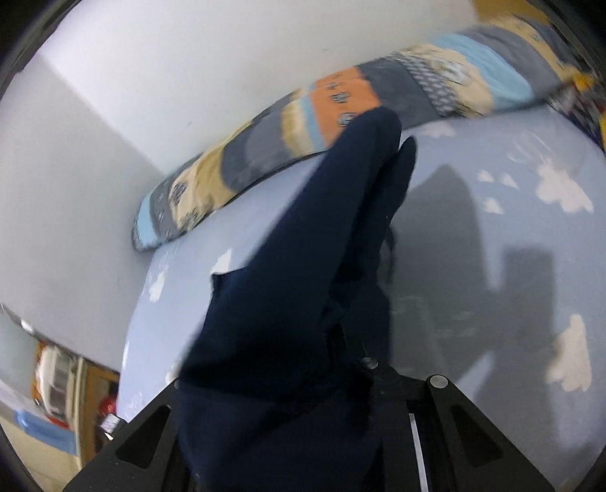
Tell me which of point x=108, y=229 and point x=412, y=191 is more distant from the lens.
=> Point x=108, y=229 is the farther one.
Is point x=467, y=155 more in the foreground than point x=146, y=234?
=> yes
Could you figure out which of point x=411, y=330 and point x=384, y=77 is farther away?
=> point x=384, y=77
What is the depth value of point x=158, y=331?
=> 52.2 centimeters from the camera.
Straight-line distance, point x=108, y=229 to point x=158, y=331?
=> Close to 56.6 centimeters.
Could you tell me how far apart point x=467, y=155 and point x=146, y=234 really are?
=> They're about 99.2 centimeters apart.
